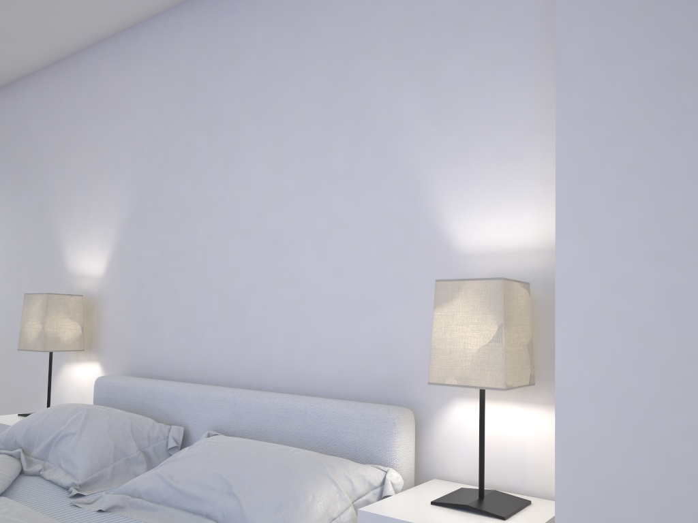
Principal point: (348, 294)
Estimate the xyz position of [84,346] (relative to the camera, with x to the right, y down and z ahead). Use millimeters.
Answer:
(-1289, 259, 2938)

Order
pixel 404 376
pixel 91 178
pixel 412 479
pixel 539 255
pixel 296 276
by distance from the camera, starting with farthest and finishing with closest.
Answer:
1. pixel 91 178
2. pixel 296 276
3. pixel 404 376
4. pixel 412 479
5. pixel 539 255

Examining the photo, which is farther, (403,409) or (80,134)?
(80,134)

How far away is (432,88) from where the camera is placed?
1924 millimetres

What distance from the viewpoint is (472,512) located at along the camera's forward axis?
150 centimetres

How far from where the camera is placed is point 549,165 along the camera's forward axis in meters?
1.69

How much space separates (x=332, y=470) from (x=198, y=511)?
0.39 metres

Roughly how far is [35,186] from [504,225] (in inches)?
111

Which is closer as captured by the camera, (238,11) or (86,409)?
(86,409)

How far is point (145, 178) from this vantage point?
2.81 meters

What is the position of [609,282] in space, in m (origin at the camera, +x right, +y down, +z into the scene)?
(0.56, -0.02, 1.29)

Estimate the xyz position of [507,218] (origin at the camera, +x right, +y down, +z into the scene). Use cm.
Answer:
(46, -22, 175)

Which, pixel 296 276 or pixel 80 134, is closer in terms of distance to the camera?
pixel 296 276

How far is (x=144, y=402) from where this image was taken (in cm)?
244

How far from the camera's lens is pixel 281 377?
7.34 ft

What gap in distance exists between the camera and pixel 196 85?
2627 millimetres

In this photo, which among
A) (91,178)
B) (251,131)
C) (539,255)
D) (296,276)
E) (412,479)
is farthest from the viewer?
(91,178)

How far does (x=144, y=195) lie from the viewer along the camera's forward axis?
2807 millimetres

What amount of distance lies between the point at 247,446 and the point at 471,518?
2.25 ft

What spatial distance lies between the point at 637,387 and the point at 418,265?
819 millimetres

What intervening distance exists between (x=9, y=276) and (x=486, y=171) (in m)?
3.00

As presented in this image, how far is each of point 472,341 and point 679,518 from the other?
0.57 metres

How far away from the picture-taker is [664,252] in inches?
48.5
